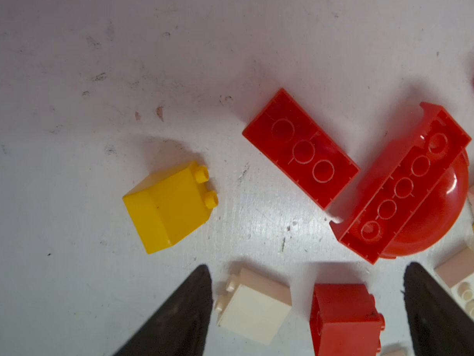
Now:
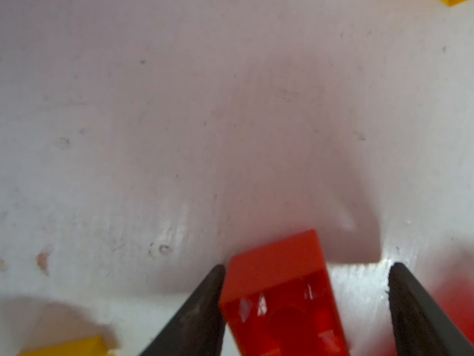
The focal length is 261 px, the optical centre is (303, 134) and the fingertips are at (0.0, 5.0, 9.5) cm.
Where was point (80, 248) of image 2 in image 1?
[180, 102]
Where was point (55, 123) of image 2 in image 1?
[162, 23]
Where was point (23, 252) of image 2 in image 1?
[148, 107]
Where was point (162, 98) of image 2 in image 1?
[219, 2]
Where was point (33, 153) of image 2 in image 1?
[151, 43]
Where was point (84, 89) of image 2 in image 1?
[176, 1]
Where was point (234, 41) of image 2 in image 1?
out of view
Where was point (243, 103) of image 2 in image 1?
[264, 1]
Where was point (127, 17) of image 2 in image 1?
out of view
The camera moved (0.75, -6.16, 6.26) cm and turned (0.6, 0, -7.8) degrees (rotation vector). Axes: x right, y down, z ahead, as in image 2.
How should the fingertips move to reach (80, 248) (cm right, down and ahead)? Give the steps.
In image 1: (180, 102)
Lens distortion: small
With the camera's turn undone = (180, 102) rotated by (-0.6, 0, 7.8) degrees = (185, 88)
Parallax in y = 88 - 248 = -160 px
Pixels from centre = 88 - 134 = -46 px
Depth = (focal length · move down - pixels from centre · move ahead) / parallax = (261 · (-6.16) - (-46) · 6.26) / (-160) = (-1607.76 - (-287.96)) / (-160) = -1319.8 / (-160) = 8.2 cm
Right of the camera ≈ -7.1 cm
Down from the camera ≈ 3.4 cm
From the fingertips = (right, down, depth) - fingertips = (-7.1, 3.4, 8.2) - (0.0, 5.0, 9.5) = (-7.1, -1.6, -1.3) cm
Is that point where the fingertips would close? no
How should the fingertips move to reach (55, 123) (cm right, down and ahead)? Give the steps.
In image 1: (162, 23)
Lens distortion: small
With the camera's turn undone = (162, 23) rotated by (-0.6, 0, 7.8) degrees = (179, 8)
Parallax in x = 179 - 55 = 124 px
Pixels from centre = 179 - 303 = -124 px
Depth = (focal length · move right - pixels from centre · move ahead) / parallax = (261 · 0.75 - (-124) · 6.26) / 124 = (195.75 - (-776.24)) / 124 = 971.99 / 124 = 7.8 cm
Right of the camera = (x - centre x) · depth / focal length = (55 - 303) · 7.8 / 261 = -7.4 cm
Down from the camera = (y - centre y) · depth / focal length = (123 - 134) · 7.8 / 261 = -0.3 cm
From the fingertips = (right, down, depth) - fingertips = (-7.4, -0.3, 7.8) - (0.0, 5.0, 9.5) = (-7.4, -5.3, -1.7) cm
Is that point where the fingertips would close? no
